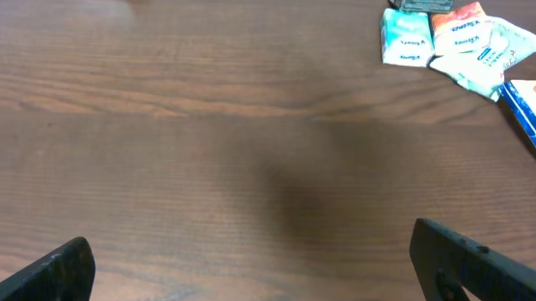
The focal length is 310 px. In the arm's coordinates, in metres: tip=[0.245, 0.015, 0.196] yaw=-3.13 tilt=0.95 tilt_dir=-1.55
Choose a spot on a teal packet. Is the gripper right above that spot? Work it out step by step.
Teal packet: at (408, 49)
Where the gripper would land: (242, 298)
Offset right in the picture: about 0.195 m
Offset up in the picture: about 0.264 m
Picture right, in the arm's axes = (cos(yaw), sin(yaw)) = (cos(-3.13), sin(-3.13)) = (-1.000, -0.012)
Picture up, in the arm's axes = (-sin(yaw), cos(yaw)) = (0.012, -1.000)
Move = offset right * picture right + offset up * picture up = 0.195 * (-1.000, -0.012) + 0.264 * (0.012, -1.000) = (-0.192, -0.266) m
Target = tip + move = (0.245, 0.015) + (-0.192, -0.266) = (0.053, -0.251) m
Distance to move = sqrt((-0.192)^2 + (-0.266)^2) = 0.328 m
Lined up (within 0.02 m)? 0.328 >= 0.02, so no
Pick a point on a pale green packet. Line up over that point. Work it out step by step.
Pale green packet: at (476, 67)
Where the gripper would land: (242, 298)
Offset right in the picture: about 0.263 m
Offset up in the picture: about 0.233 m
Picture right, in the arm's axes = (cos(yaw), sin(yaw)) = (cos(-3.13), sin(-3.13)) = (-1.000, -0.012)
Picture up, in the arm's axes = (-sin(yaw), cos(yaw)) = (0.012, -1.000)
Move = offset right * picture right + offset up * picture up = 0.263 * (-1.000, -0.012) + 0.233 * (0.012, -1.000) = (-0.260, -0.236) m
Target = tip + move = (0.245, 0.015) + (-0.260, -0.236) = (-0.015, -0.221) m
Distance to move = sqrt((-0.260)^2 + (-0.236)^2) = 0.351 m
Lined up to begin with (within 0.02 m)? 0.351 >= 0.02, so no
